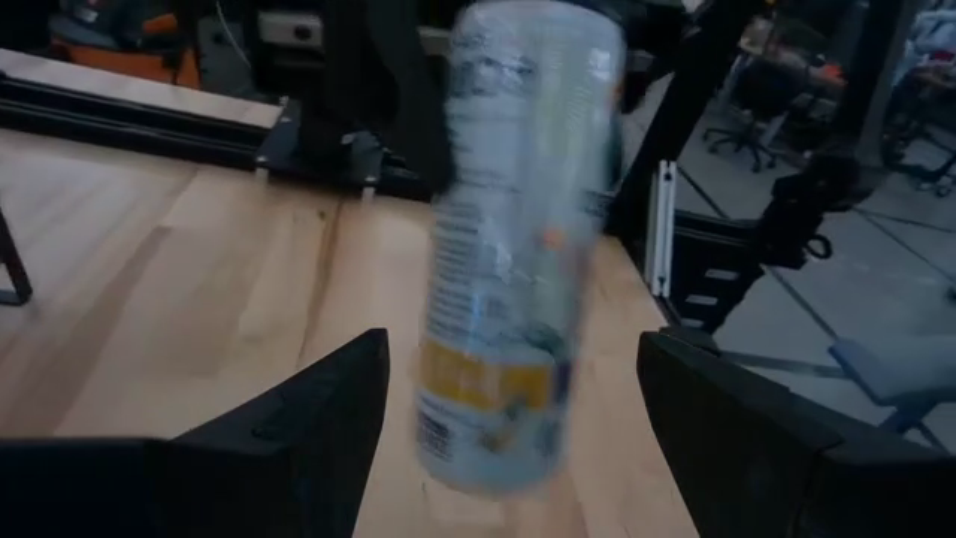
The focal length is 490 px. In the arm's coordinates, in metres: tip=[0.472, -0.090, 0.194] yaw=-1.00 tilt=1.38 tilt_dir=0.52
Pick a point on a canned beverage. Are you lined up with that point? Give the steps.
Canned beverage: at (535, 59)
Spot straight below the gripper: below the picture
Error right in the picture ≈ -0.009 m
Error up in the picture ≈ 0.067 m
Picture right, in the arm's axes = (cos(yaw), sin(yaw)) = (cos(-1.00), sin(-1.00)) = (0.540, -0.841)
Picture up, in the arm's axes = (-sin(yaw), cos(yaw)) = (0.841, 0.540)
Move = error right × picture right + error up × picture up = -0.009 × (0.540, -0.841) + 0.067 × (0.841, 0.540) = (0.051, 0.044) m
New position = tip + move = (0.472, -0.090) + (0.051, 0.044) = (0.523, -0.046) m
Length of the move = √(0.051² + 0.044²) = 0.067 m
Lined up (within 0.02 m)? 0.067 ≥ 0.02, so no
